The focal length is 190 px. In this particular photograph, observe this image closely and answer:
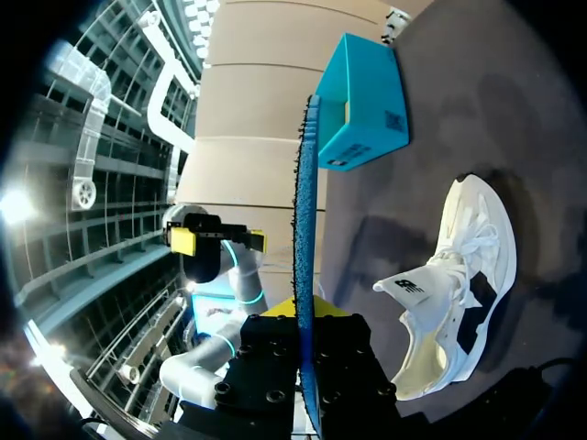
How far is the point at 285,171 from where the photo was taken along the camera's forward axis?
1676mm

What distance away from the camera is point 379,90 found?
306 millimetres

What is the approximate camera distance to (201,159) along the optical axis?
156.8 centimetres

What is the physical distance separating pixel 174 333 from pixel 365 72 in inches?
323.32

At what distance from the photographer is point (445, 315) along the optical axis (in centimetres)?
12.8

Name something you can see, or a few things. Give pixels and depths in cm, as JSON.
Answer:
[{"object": "insole", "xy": [305, 229], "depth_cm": 7.7}]

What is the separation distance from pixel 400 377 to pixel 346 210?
1.834ft

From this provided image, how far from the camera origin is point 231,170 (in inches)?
62.52

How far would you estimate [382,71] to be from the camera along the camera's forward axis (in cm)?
30.6

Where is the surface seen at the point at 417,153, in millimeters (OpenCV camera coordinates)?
(216, -140, 311)

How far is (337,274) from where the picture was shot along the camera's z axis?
716 mm

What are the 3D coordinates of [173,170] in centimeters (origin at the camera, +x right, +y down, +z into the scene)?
(-446.4, -185.0, 521.6)

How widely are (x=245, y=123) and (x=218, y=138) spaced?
316 mm

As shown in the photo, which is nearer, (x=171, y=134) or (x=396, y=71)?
(x=396, y=71)

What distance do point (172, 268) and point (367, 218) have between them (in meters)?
7.936

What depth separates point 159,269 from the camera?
208.54 inches

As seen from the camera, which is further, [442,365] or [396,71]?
[396,71]

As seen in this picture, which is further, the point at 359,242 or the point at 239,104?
the point at 239,104
